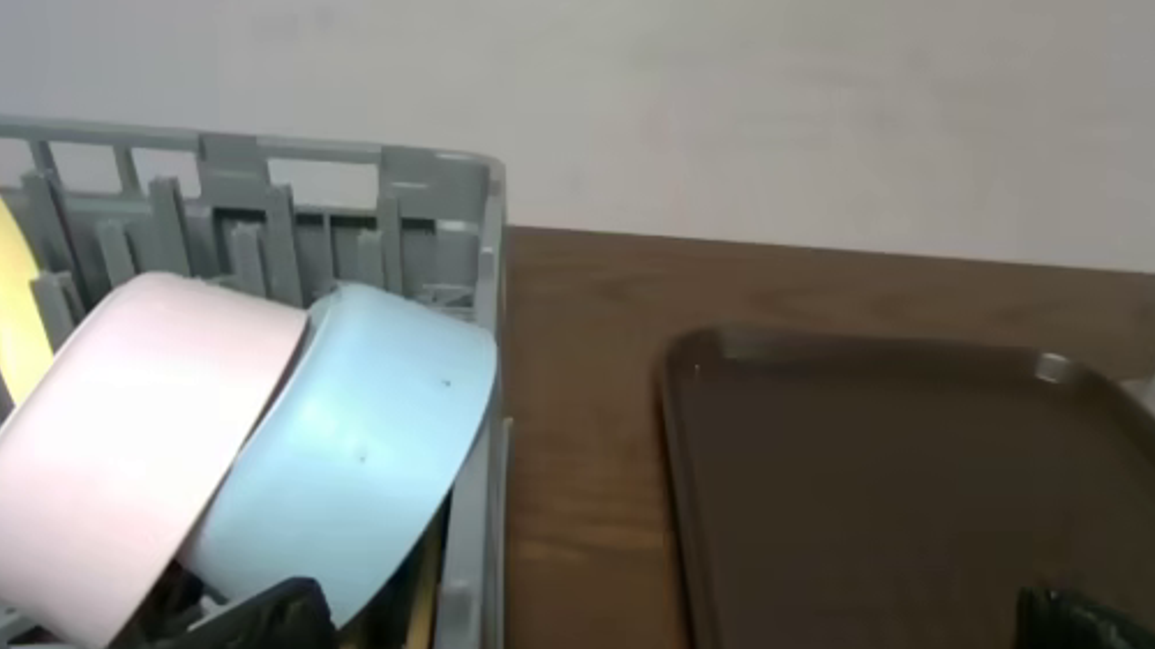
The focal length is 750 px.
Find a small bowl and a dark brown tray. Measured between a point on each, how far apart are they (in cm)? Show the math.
Small bowl: pixel (347, 467), depth ≈ 19.4 cm
Dark brown tray: pixel (918, 474), depth ≈ 39.4 cm
Gap in the image plane ≈ 21.7 cm
Depth gap = 39.4 − 19.4 = 20.0 cm
Total distance = √(gap in the image plane² + depth gap²) = √(21.7² + 20.0²) = 29.5 cm
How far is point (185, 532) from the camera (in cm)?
18.1
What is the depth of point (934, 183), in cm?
61.8
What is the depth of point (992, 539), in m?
0.359
